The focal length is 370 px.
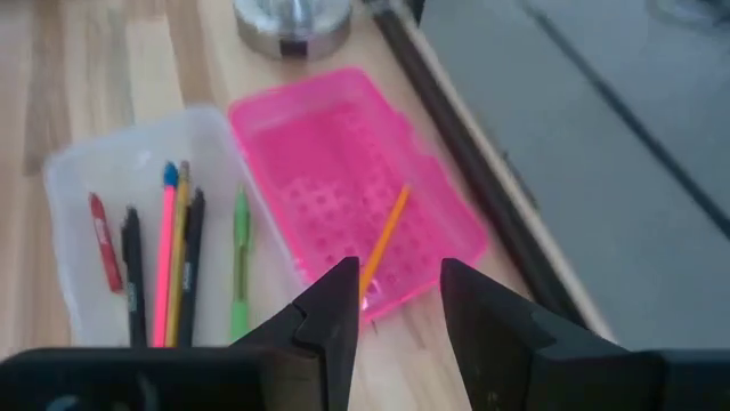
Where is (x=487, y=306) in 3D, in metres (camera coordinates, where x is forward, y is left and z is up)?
(0.074, -0.024, -0.020)

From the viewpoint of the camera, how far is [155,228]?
0.941 ft

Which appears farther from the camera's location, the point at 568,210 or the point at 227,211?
the point at 568,210

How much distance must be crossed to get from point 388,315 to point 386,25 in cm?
32.2

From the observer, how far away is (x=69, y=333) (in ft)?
0.814

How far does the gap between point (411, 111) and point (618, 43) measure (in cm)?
198.1

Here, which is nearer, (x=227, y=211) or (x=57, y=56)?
(x=227, y=211)

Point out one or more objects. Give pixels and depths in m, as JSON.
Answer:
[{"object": "orange pencil", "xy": [382, 242], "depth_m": 0.298}, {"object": "lid", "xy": [355, 187], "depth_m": 0.322}]

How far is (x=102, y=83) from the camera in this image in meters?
0.354

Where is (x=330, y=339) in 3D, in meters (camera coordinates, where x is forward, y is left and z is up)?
(0.064, 0.006, -0.023)

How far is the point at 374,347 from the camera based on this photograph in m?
0.264

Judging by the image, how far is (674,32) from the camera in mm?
1881

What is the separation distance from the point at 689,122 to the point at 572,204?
0.793 m

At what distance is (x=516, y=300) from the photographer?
0.252 ft

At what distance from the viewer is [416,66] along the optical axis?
386 mm

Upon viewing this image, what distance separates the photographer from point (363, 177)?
1.072ft

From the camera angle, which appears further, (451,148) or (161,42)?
(161,42)

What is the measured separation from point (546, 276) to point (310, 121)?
0.243 m
